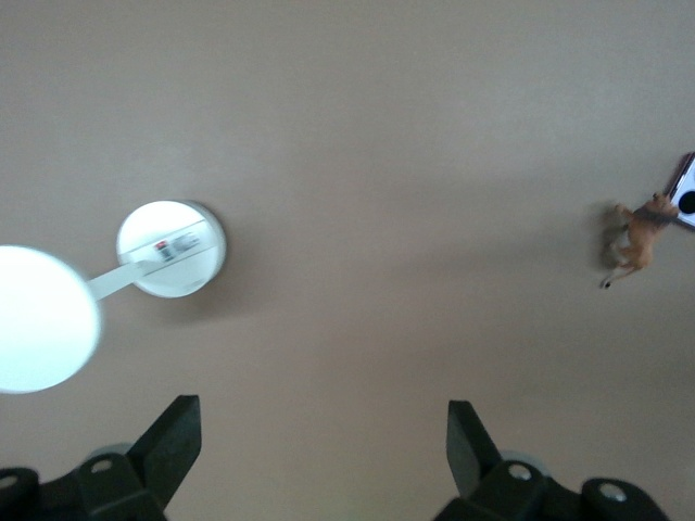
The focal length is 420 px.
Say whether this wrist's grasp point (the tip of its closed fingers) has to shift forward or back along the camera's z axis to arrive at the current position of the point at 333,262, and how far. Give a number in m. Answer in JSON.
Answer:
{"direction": "forward", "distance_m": 0.382}

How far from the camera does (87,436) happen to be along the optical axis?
584mm

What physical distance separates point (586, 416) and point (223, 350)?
527mm

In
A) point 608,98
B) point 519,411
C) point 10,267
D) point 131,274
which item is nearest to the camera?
point 10,267

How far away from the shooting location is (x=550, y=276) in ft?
1.842

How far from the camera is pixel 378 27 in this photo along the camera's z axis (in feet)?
1.614

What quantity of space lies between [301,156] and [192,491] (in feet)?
1.640

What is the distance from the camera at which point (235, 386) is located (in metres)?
0.576

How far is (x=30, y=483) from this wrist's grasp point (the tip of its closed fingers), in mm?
93

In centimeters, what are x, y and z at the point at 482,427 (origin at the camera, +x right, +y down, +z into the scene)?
(4.1, 5.0, 12.9)

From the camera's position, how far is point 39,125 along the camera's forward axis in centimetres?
49.8

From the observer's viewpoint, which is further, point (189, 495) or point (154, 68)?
point (189, 495)

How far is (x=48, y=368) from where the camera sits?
328 mm

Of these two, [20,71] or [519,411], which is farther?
[519,411]

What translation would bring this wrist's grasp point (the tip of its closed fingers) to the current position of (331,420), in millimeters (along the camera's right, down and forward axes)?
(-17, 157, 427)

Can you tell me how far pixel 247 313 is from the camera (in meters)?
0.556

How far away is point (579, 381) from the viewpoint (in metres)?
0.595

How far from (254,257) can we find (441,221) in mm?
244

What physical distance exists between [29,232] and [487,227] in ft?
1.901

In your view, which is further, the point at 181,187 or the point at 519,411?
the point at 519,411

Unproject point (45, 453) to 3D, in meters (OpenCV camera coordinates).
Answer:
(-0.430, 0.264, 0.586)

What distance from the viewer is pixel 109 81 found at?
1.613 ft

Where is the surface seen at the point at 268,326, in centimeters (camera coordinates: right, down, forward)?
(-10.9, 8.1, 56.0)

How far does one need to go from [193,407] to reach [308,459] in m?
0.513

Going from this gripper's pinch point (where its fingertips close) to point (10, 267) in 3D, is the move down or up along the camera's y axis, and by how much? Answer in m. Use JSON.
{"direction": "up", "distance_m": 0.060}

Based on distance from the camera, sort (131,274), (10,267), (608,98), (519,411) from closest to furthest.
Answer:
(10,267) → (131,274) → (608,98) → (519,411)

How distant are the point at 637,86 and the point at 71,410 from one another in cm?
85.5
